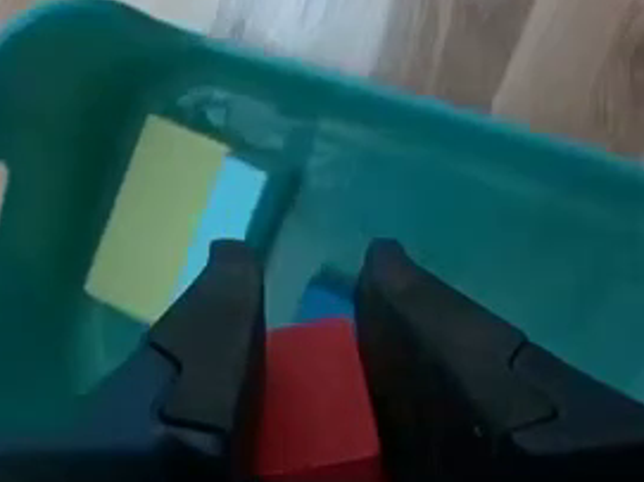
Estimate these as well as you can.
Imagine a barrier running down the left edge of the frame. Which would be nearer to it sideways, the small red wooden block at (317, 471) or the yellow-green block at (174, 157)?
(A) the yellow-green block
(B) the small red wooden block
A
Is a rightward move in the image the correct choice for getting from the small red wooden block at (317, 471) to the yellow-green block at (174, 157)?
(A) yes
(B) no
B
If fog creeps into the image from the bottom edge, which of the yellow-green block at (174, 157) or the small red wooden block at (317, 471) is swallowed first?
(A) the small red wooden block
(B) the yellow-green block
A
